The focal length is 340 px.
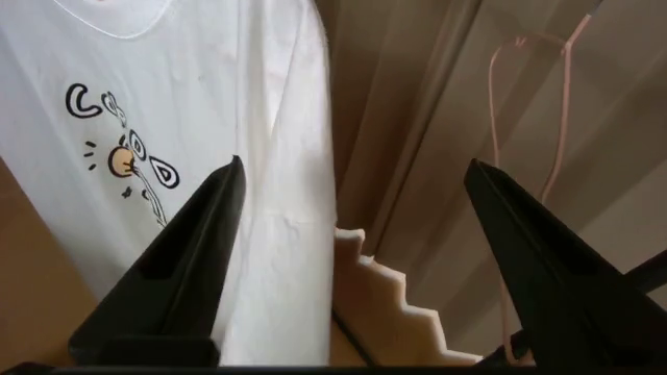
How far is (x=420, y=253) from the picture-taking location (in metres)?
1.220

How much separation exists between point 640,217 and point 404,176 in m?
0.544

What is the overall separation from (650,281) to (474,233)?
0.666 meters

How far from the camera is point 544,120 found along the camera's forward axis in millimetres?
673

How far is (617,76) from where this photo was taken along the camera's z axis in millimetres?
569

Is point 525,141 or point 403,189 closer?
point 525,141

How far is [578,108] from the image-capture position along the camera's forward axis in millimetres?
633

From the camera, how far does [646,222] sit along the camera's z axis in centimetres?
61.6

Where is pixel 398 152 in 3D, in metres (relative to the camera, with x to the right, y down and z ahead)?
(0.202, -0.113, 1.049)

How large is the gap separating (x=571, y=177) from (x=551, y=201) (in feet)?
0.242

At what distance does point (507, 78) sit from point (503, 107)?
67mm

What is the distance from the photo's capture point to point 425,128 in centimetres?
88.2

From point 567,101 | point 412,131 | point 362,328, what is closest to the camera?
point 567,101

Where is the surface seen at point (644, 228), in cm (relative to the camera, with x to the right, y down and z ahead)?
(58.1, 7.4, 62.3)

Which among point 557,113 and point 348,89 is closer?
point 557,113

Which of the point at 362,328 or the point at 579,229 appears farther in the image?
the point at 362,328

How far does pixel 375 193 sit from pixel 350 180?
0.370 feet

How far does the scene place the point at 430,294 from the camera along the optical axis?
1.218 meters

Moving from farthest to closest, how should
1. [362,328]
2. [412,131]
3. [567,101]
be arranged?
[362,328] → [412,131] → [567,101]

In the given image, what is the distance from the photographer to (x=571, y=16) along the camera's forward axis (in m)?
0.571

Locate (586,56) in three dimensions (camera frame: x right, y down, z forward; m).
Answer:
(0.435, -0.229, 0.574)

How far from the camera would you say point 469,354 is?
1196 mm

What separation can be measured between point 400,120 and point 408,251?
51.3cm
